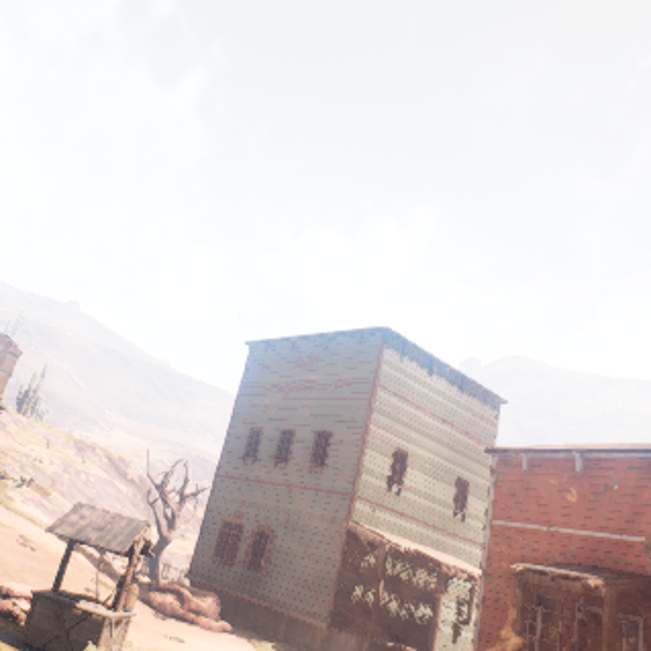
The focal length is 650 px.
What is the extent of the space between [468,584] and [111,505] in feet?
91.3

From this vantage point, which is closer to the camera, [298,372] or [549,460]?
[549,460]

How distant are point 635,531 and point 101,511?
42.4 feet

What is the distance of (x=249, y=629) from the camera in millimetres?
24101

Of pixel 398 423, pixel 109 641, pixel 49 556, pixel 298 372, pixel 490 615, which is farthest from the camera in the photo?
pixel 298 372

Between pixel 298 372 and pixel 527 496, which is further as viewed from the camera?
pixel 298 372

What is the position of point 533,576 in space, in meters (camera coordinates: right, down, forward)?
(4.82, 5.85, 16.79)

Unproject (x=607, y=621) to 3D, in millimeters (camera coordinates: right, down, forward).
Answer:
(5879, 6193, 15328)

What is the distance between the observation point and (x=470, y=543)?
90.3 feet

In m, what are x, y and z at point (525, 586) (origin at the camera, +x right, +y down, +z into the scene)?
(4.75, 6.25, 17.25)

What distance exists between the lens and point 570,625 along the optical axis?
1796 cm

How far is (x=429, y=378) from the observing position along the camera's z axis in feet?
87.8

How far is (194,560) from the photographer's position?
27451 millimetres

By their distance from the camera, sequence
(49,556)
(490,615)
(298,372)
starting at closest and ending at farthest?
(490,615), (49,556), (298,372)

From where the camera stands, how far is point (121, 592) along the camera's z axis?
1191cm

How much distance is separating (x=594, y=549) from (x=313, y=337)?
13.2 m

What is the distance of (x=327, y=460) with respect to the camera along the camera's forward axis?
2453 cm

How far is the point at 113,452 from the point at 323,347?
35579 millimetres

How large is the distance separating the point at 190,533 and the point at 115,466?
814cm

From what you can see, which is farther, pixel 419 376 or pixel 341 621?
pixel 419 376

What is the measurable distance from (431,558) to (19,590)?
1310cm

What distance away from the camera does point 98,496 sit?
45300mm

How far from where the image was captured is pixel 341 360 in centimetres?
2608
